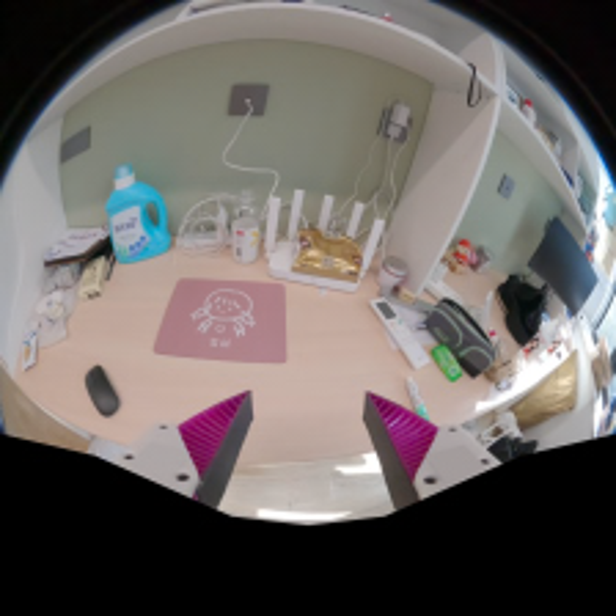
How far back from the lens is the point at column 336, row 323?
Roughly 517 mm from the viewpoint.
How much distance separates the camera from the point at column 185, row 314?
About 456 mm.
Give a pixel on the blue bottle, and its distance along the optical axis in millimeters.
column 133, row 215, 442 mm
